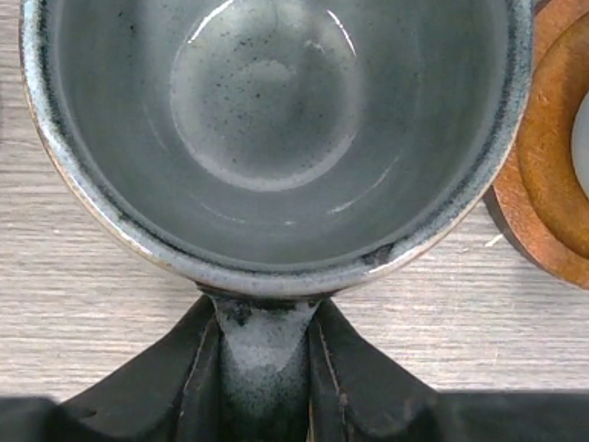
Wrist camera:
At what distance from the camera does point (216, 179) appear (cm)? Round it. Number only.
13

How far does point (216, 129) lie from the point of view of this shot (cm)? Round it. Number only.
13

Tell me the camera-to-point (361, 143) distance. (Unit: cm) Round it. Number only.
13

